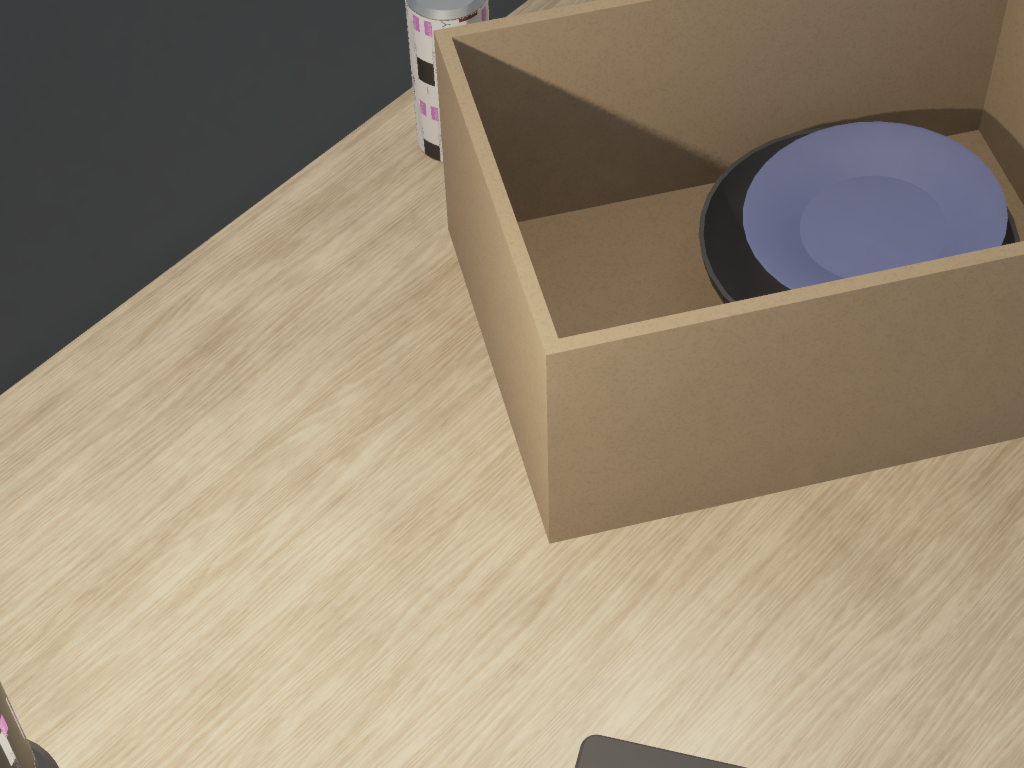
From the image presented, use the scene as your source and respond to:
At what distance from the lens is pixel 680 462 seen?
3.491 feet

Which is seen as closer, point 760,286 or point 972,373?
point 972,373

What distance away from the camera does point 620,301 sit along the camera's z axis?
1.21m

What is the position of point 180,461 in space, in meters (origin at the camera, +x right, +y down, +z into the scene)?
(-0.199, 0.047, 1.138)

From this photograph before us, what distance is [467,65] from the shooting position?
1.14 m

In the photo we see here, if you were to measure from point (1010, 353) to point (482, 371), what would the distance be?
31.9cm

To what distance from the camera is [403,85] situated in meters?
2.39

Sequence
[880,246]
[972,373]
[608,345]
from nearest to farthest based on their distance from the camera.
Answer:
[608,345] < [972,373] < [880,246]

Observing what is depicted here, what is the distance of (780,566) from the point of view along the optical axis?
1.08 m

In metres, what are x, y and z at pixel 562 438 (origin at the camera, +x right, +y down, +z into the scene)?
(0.027, 0.029, 1.019)

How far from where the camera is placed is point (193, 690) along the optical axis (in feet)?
3.41

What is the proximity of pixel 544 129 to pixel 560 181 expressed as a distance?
5.0 centimetres

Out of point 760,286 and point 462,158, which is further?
point 760,286

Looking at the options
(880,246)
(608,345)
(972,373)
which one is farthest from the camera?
(880,246)

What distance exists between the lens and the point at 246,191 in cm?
228.0

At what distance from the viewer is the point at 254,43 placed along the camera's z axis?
2450 mm

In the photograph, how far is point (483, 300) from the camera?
1.15 meters

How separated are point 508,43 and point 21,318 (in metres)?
1.18

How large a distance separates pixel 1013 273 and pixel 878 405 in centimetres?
11.2

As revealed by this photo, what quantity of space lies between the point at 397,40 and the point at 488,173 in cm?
144.6

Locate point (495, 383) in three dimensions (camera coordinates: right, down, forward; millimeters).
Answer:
(-10, 0, 1170)

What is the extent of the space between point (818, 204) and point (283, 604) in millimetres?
423

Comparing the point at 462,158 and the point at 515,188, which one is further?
the point at 515,188
